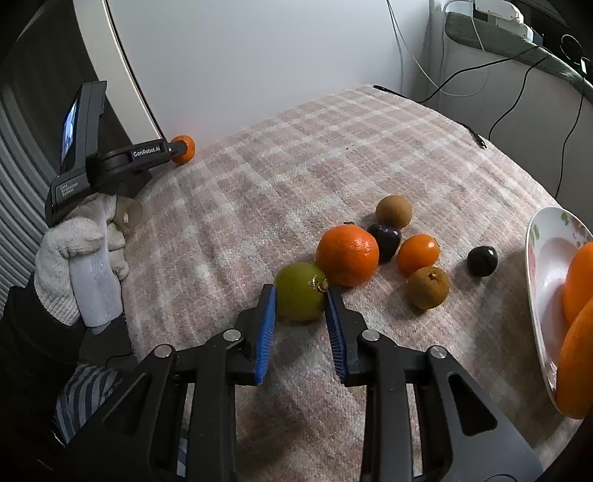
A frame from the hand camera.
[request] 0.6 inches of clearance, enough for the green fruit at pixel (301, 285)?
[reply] Nope
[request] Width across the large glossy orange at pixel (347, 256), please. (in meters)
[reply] Approx. 0.035 meters
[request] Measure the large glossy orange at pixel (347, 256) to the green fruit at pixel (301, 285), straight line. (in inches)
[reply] Approx. 1.1 inches
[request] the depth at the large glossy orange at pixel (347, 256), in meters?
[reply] Approx. 0.118 meters
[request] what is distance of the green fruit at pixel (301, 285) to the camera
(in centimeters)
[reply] Approx. 11.5 centimeters
